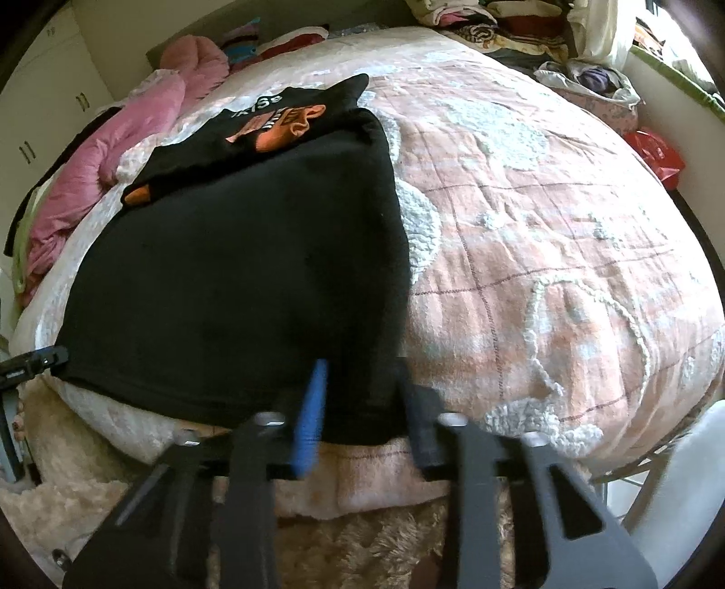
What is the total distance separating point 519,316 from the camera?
0.117m

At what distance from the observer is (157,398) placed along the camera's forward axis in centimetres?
14.1

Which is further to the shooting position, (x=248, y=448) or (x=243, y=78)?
(x=243, y=78)

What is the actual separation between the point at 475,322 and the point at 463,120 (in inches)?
8.58

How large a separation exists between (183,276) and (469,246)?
0.199 meters

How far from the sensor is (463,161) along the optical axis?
0.600 ft

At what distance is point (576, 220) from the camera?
14.2cm

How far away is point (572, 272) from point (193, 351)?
0.231m

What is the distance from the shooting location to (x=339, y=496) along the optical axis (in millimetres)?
119

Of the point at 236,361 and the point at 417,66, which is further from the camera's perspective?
the point at 417,66

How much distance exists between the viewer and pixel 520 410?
0.099 meters

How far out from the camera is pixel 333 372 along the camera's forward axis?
124 millimetres

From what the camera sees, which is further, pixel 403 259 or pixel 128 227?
pixel 128 227

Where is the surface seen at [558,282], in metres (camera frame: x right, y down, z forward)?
(0.105, -0.008, 0.120)

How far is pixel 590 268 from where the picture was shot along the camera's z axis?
0.400 feet

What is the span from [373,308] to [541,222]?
4.81 inches

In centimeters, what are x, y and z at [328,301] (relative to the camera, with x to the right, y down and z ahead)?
(-1.6, 0.2, 14.0)
